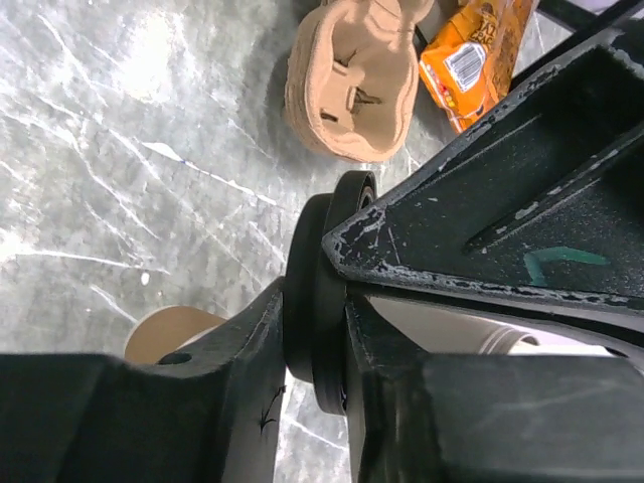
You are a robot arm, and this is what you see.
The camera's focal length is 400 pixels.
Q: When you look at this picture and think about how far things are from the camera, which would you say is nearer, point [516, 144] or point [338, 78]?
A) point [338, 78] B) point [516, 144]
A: B
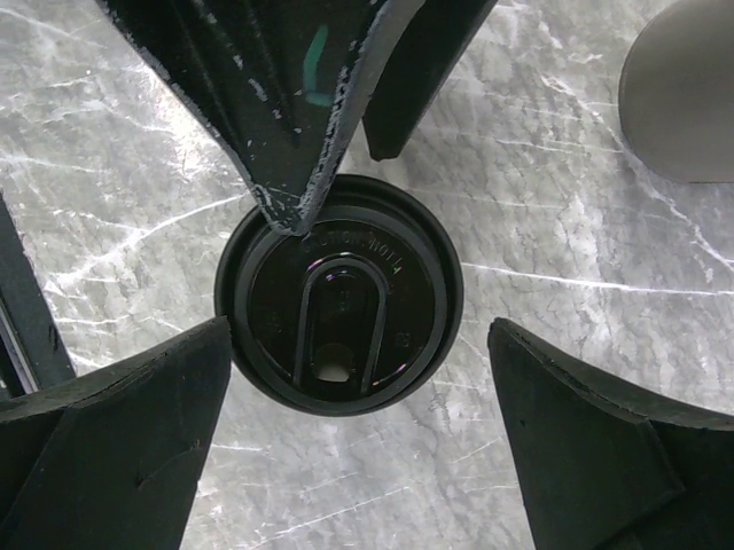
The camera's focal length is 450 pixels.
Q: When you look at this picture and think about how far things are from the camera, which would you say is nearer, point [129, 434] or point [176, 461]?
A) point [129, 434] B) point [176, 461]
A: A
